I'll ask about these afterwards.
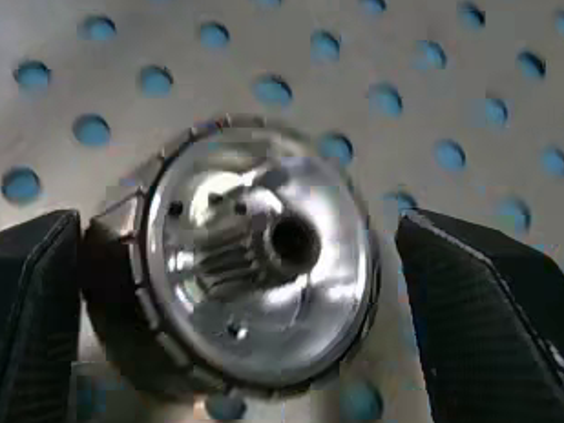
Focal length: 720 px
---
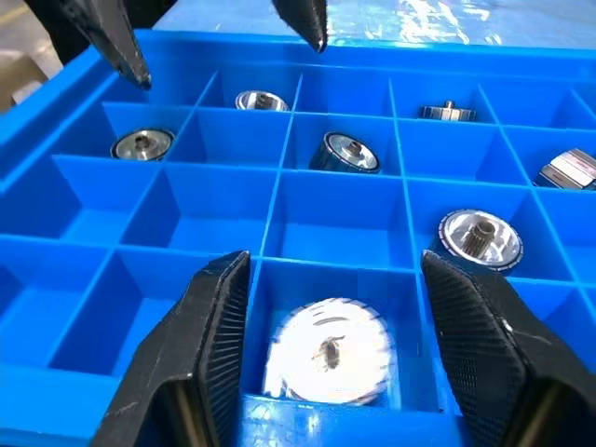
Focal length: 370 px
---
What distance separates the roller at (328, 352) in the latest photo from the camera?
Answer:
Roughly 11.6 cm.
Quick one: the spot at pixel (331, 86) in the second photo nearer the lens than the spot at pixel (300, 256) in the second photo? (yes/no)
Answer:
no
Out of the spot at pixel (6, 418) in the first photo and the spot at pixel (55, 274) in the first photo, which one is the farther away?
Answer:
I think the spot at pixel (55, 274) in the first photo.
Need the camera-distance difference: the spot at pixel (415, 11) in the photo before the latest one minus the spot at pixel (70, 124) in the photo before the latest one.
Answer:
3.6 cm behind.
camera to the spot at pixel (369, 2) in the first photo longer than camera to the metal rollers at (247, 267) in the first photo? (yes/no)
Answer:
yes
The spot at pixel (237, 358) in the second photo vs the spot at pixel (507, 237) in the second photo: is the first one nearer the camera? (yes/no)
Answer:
yes
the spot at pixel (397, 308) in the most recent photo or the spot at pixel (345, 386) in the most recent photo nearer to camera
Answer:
It's the spot at pixel (345, 386) in the most recent photo.
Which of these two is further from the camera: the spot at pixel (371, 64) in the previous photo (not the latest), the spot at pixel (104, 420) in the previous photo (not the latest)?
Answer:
It's the spot at pixel (371, 64) in the previous photo (not the latest).
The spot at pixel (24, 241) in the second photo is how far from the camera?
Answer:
About 12.9 cm from the camera.
